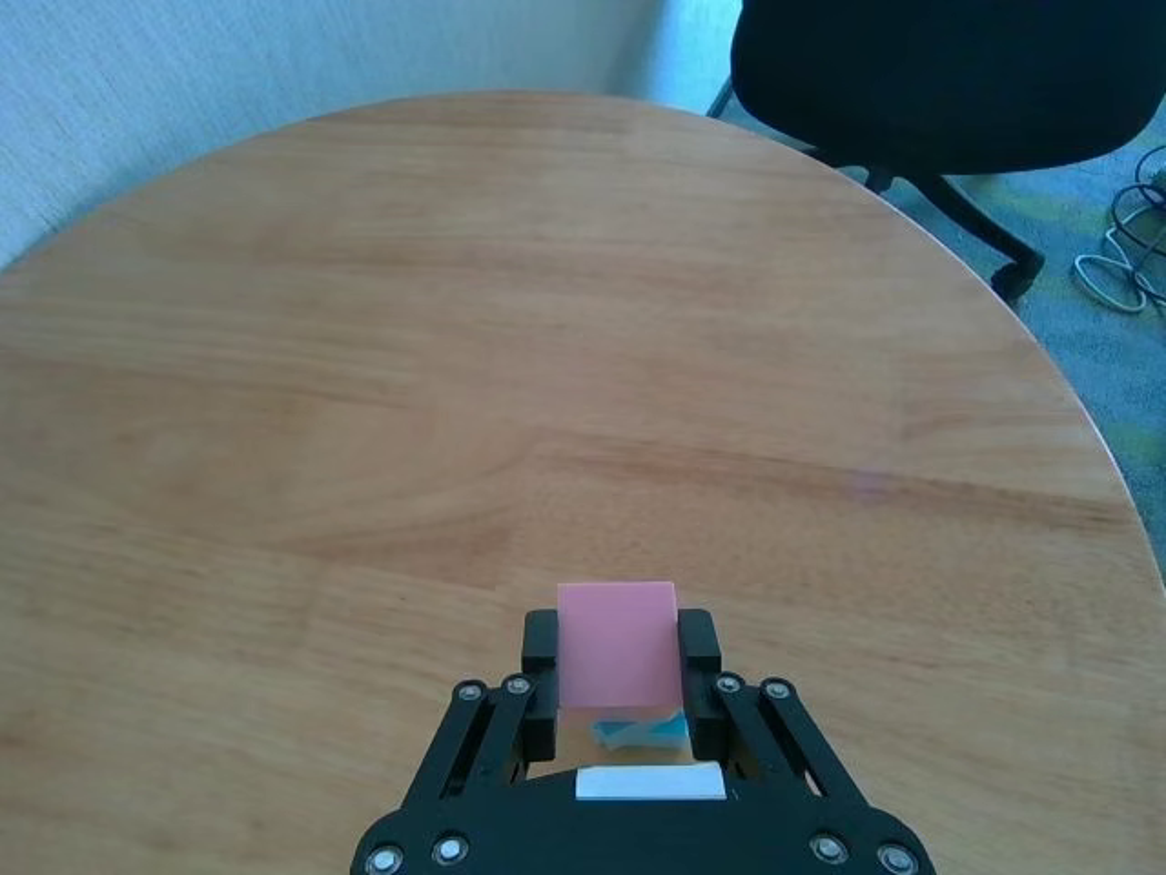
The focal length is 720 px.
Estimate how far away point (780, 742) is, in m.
0.135
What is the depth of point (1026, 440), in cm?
28.7
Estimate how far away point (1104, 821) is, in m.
0.222
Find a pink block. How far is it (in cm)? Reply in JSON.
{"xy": [616, 627], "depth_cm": 18.0}
